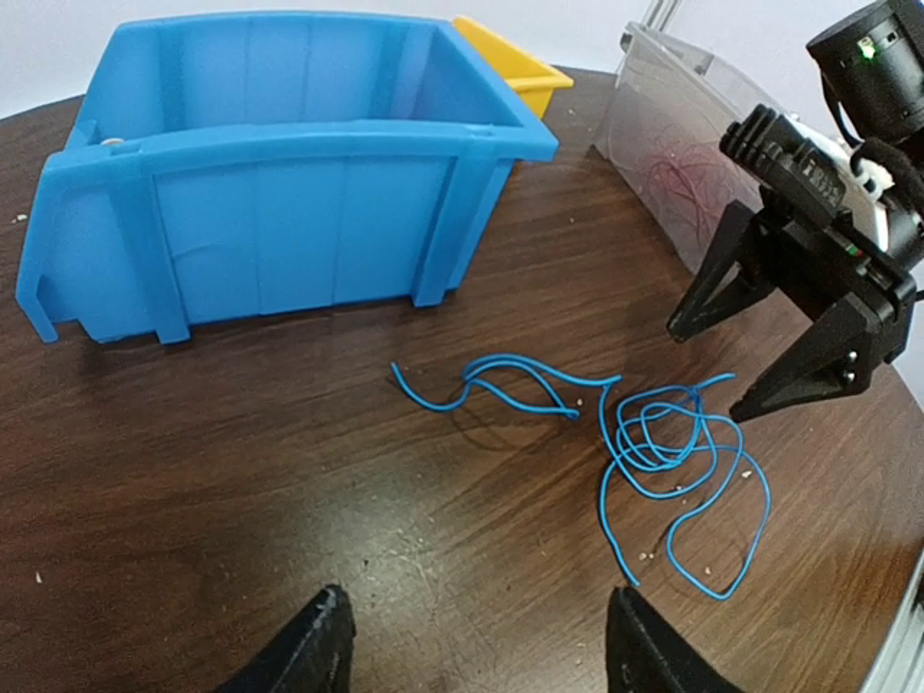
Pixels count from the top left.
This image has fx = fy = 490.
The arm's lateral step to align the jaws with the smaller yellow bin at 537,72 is 5 centimeters right.
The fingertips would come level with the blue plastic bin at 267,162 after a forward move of 11 centimeters.
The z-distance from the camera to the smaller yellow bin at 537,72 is 35 centimeters.
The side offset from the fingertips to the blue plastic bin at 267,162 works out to 8 centimeters left.
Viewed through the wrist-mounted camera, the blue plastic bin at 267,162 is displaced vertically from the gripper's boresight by 9 centimeters up.
